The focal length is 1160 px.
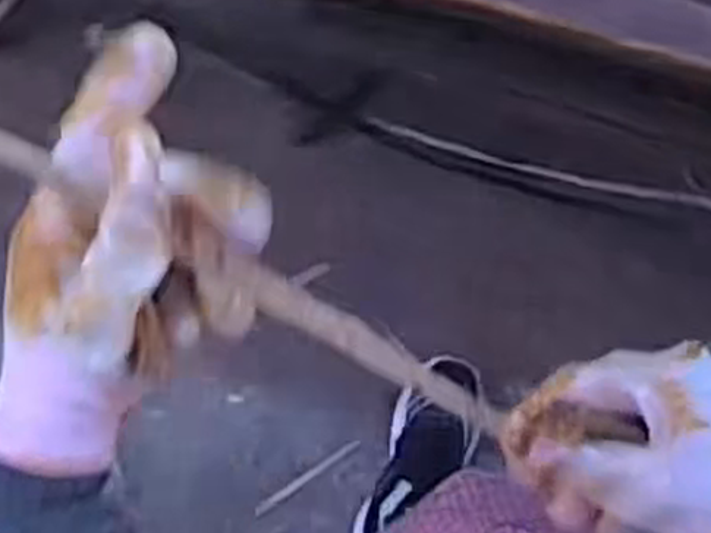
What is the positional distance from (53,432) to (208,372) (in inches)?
41.22

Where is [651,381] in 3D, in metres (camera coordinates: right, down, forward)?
(0.115, 0.045, 0.472)

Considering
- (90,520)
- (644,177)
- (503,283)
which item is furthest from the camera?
(503,283)

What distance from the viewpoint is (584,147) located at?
139.8cm

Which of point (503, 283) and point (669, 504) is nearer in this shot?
point (669, 504)

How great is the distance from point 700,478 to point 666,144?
0.934 metres

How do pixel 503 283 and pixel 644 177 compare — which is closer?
pixel 644 177

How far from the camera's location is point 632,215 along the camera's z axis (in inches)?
55.72

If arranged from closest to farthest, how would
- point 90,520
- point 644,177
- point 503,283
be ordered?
point 90,520, point 644,177, point 503,283

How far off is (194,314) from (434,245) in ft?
3.564

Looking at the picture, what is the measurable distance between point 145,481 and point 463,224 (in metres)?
0.520

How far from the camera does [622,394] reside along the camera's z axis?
0.478 meters

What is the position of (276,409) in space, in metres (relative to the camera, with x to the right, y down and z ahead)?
(-0.099, 0.178, 1.442)

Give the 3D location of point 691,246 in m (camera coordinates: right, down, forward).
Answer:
(0.385, -0.023, 1.389)

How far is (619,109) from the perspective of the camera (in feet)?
4.438

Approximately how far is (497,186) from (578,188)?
101mm

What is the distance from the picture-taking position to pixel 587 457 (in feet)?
1.581

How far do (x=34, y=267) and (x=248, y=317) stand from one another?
0.278 feet

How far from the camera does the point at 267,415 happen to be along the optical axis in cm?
144.6

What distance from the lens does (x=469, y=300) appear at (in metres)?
1.541

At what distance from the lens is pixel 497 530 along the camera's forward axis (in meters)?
0.811

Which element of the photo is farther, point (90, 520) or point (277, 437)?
point (277, 437)

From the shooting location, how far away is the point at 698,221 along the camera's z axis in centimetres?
137.7
